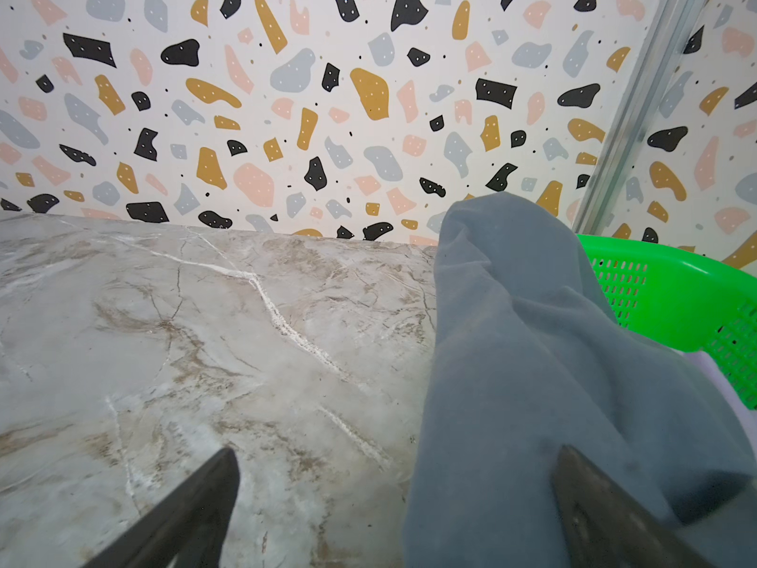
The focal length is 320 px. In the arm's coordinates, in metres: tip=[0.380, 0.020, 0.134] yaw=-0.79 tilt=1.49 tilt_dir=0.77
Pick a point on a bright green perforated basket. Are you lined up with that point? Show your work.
Bright green perforated basket: at (743, 326)
Where the gripper would land if lowered straight down: below the picture
Offset right in the picture ~ 0.297 m
Offset up in the picture ~ 0.149 m
Picture right, in the arm's axes = (cos(yaw), sin(yaw)) = (cos(-0.79), sin(-0.79)) = (0.704, -0.710)
Picture up, in the arm's axes = (-sin(yaw), cos(yaw)) = (0.710, 0.704)
Move = offset right * picture right + offset up * picture up = 0.297 * (0.704, -0.710) + 0.149 * (0.710, 0.704) = (0.315, -0.106) m
Goal = tip + move = (0.380, 0.020) + (0.315, -0.106) = (0.695, -0.086) m
Length of the move = sqrt(0.315**2 + (-0.106)**2) = 0.332 m
Lined up (within 0.02 m)? 0.332 >= 0.02, so no
